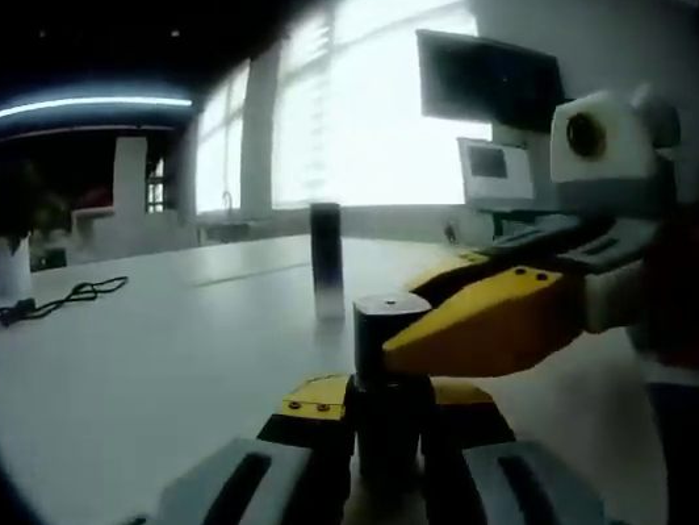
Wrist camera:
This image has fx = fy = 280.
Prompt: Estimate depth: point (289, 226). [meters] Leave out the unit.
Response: 2.11

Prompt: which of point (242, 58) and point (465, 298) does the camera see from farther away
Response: point (242, 58)

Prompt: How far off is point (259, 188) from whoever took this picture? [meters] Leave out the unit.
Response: 2.50

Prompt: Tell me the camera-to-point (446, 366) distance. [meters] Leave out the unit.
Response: 0.07

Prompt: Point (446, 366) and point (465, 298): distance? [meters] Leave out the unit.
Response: 0.02

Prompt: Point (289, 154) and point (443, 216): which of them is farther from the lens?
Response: point (289, 154)

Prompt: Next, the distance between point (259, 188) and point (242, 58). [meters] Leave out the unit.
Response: 1.85

